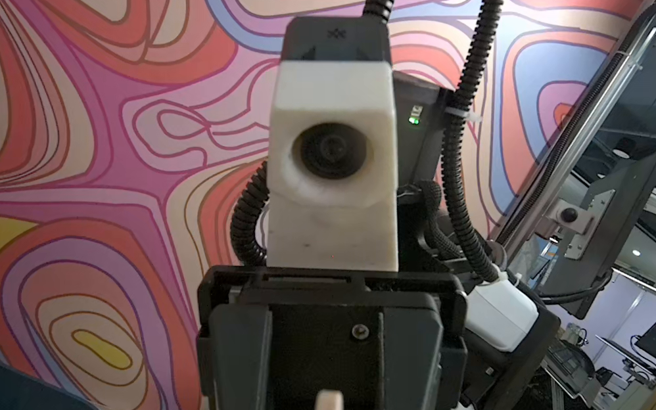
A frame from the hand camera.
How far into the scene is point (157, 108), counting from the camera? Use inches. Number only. 22.6
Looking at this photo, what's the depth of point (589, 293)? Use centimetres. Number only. 55.3
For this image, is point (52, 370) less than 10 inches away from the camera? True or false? False
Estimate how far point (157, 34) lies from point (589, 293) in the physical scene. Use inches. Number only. 24.2
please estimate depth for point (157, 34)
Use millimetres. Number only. 557
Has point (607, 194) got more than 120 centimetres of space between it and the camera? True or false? False
